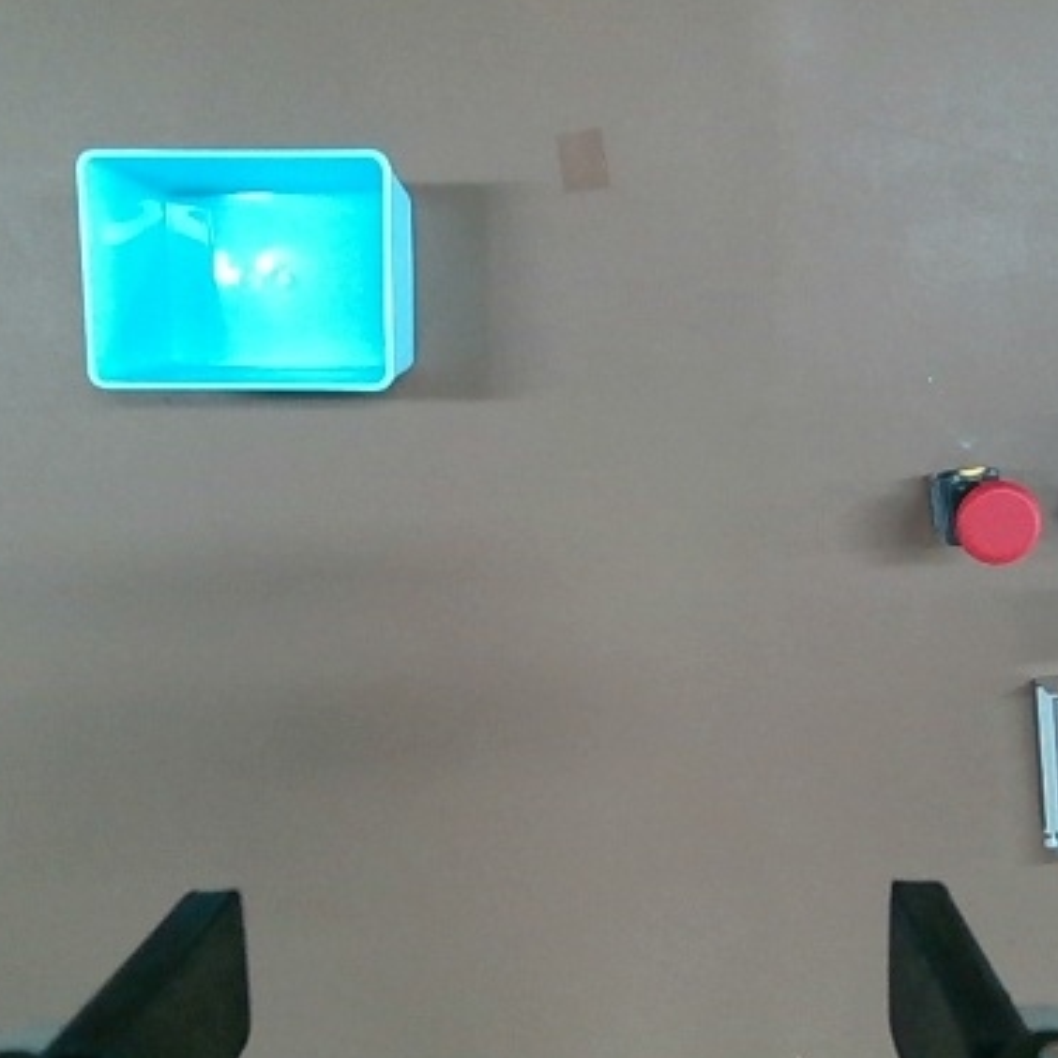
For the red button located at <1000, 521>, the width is 4.0 cm.
